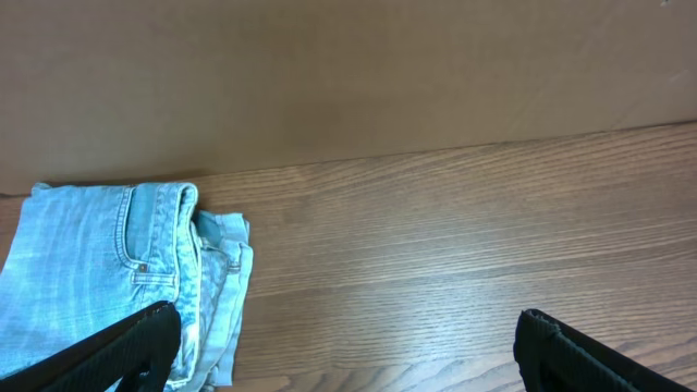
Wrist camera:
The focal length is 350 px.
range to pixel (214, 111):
334 millimeters.
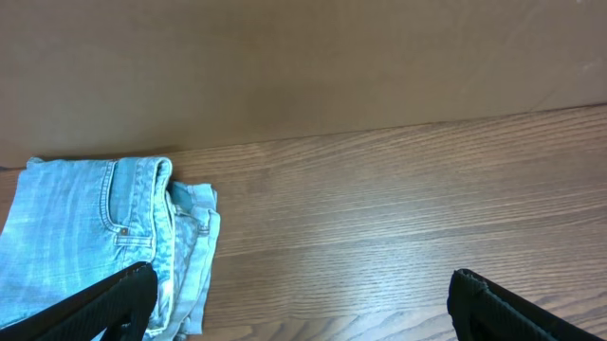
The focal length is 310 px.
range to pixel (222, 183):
452 millimeters.
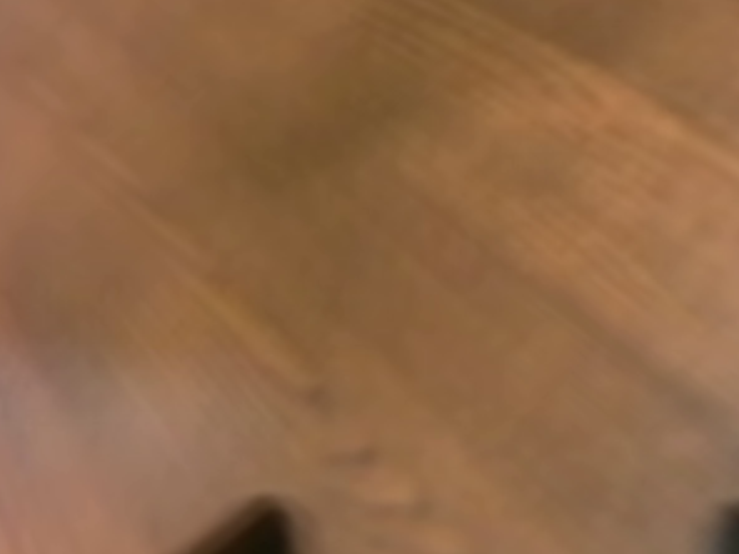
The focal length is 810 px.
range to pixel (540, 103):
288 millimeters.
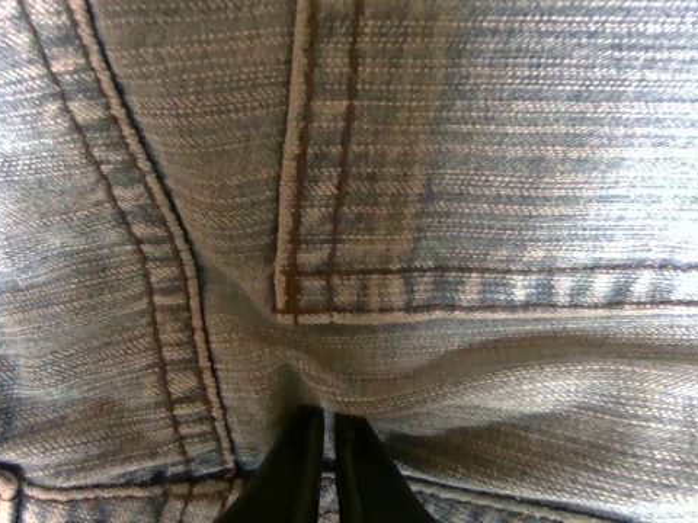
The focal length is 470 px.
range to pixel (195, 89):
74 millimeters.
